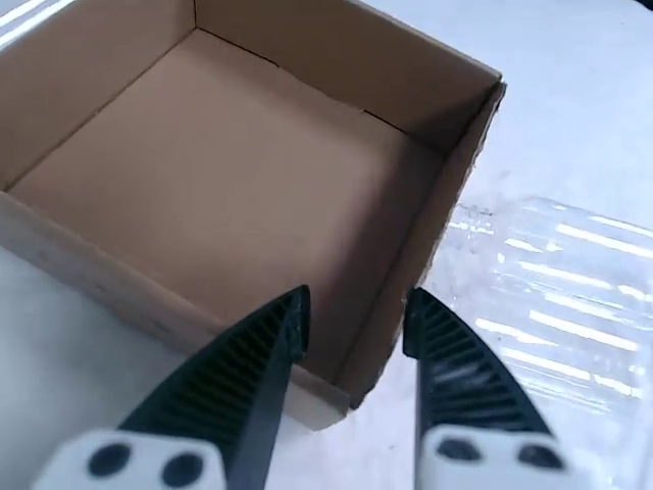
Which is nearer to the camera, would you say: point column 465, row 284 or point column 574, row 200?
Point column 465, row 284, by the look of it.
